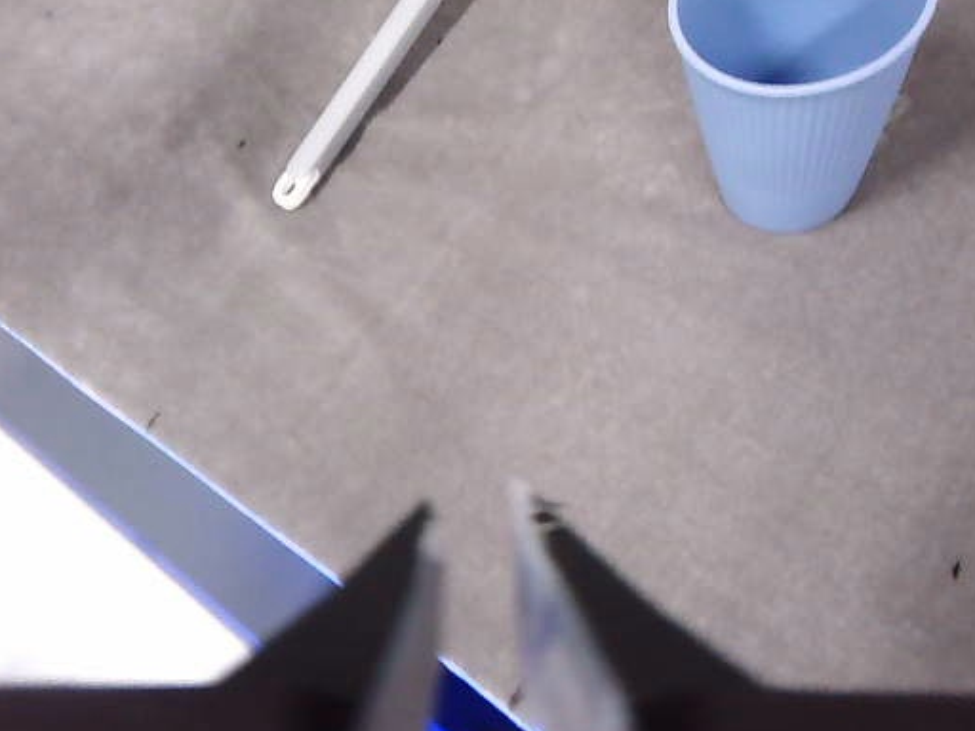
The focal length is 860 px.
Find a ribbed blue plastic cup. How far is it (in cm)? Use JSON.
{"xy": [804, 58], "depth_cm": 33.6}
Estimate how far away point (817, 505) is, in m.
0.322
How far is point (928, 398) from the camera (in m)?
0.325
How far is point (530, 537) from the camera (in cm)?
12.2
